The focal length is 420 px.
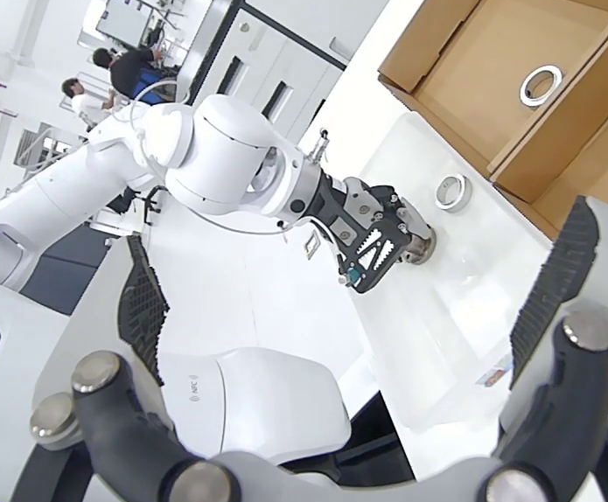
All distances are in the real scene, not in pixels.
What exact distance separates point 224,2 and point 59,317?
827 mm

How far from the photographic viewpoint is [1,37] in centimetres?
530.7

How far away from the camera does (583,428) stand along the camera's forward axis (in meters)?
0.059

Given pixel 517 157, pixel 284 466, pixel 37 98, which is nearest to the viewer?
pixel 517 157

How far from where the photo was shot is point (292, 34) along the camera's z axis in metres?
1.015

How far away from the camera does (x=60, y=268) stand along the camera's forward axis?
420.3 centimetres

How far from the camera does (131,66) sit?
3.447 m

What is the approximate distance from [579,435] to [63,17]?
6.712 metres

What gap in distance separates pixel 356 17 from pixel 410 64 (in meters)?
0.545

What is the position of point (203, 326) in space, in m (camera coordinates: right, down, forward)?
(-0.763, 0.557, 3.273)

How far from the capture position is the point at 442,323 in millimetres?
478

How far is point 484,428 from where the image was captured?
1.299 feet

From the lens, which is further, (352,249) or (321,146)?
(321,146)

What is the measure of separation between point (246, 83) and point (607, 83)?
0.888m

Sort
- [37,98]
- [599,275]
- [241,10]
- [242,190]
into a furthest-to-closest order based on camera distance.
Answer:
[37,98] > [241,10] > [242,190] > [599,275]

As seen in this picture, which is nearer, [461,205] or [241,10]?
[461,205]

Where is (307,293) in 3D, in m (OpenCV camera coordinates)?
(-0.007, 0.214, 2.123)

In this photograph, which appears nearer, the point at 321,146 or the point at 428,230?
the point at 321,146

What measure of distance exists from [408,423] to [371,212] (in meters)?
0.239

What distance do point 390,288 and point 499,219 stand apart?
0.188 meters

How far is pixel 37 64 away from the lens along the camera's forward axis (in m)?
5.533

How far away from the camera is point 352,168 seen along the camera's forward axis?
2.458ft

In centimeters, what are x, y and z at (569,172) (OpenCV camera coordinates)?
(25.9, -7.6, 38.0)
